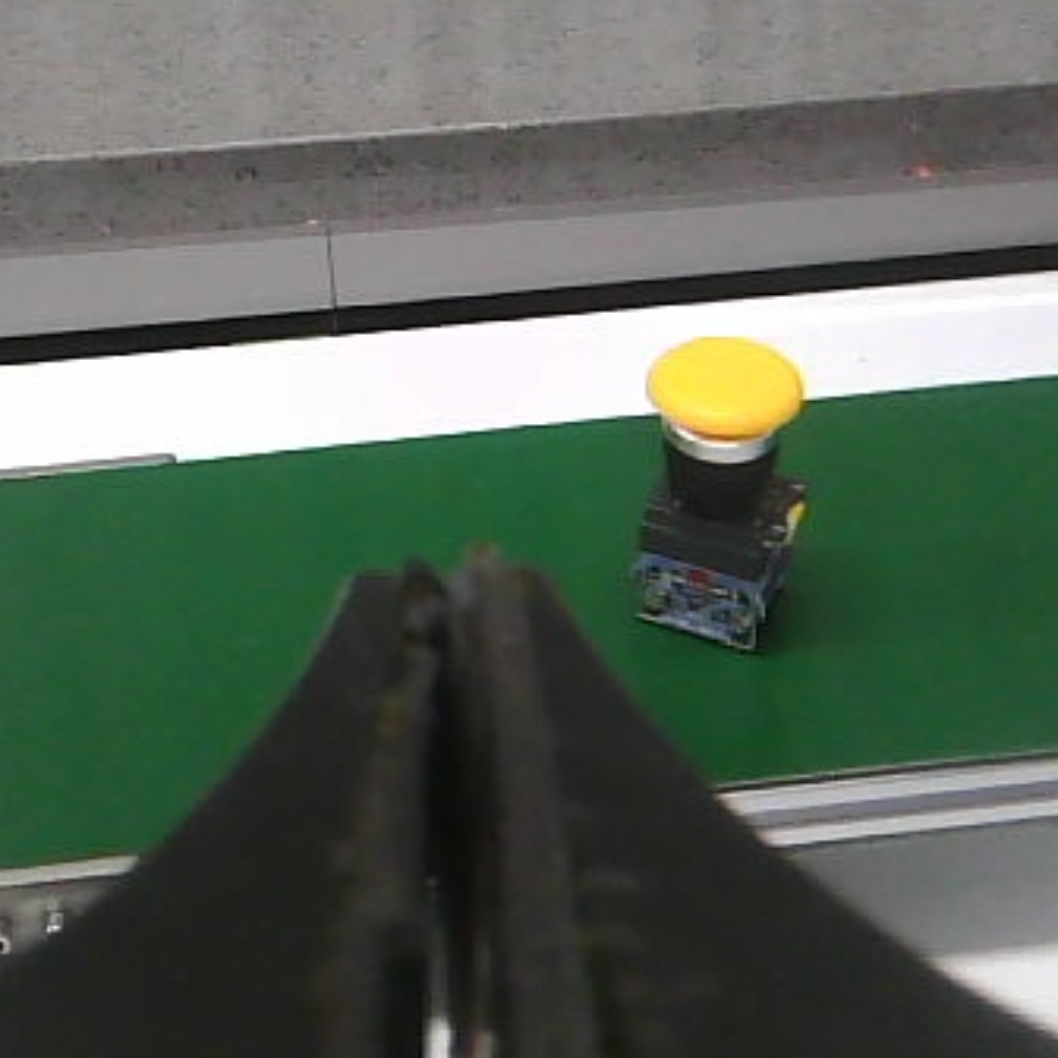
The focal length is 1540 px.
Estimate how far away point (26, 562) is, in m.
0.446
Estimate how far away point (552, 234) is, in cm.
66.3
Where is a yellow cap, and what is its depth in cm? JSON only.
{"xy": [725, 388], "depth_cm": 37.4}
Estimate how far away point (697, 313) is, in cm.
67.4
